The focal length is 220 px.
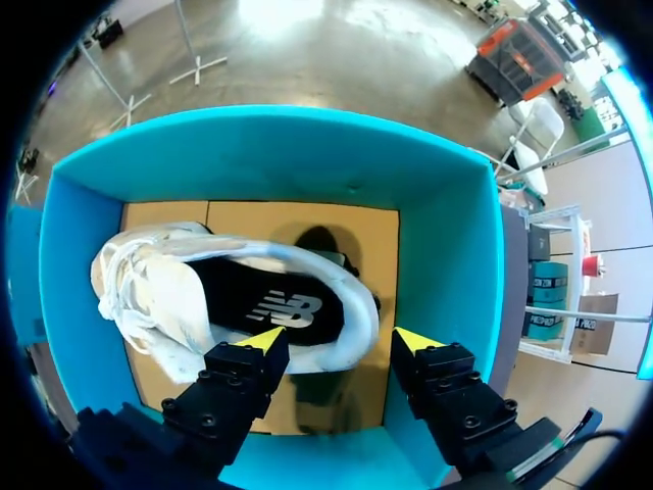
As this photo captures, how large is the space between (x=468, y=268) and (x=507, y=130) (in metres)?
2.618

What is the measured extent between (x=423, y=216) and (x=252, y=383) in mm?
184

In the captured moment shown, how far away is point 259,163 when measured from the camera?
5.01 inches

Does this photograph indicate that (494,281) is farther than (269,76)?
No

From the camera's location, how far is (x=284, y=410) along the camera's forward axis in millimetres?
194

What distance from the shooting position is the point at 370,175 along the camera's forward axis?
146 millimetres

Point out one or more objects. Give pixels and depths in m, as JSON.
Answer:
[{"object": "shoe", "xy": [234, 296], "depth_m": 0.159}]

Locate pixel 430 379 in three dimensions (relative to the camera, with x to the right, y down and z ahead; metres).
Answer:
(0.034, 0.049, 0.067)

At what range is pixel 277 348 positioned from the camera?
0.312 ft

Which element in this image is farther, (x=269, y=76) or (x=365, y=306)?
(x=269, y=76)

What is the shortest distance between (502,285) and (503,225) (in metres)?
0.278

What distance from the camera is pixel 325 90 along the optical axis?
1.095 meters

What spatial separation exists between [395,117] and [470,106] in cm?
103.4

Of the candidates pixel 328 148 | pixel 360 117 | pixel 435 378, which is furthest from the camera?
pixel 328 148

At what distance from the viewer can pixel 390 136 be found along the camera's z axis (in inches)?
3.78

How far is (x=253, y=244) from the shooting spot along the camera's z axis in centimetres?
11.6

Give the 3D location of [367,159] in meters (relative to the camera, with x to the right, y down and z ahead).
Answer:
(0.017, -0.056, 0.124)

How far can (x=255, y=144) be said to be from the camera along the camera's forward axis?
10.3cm
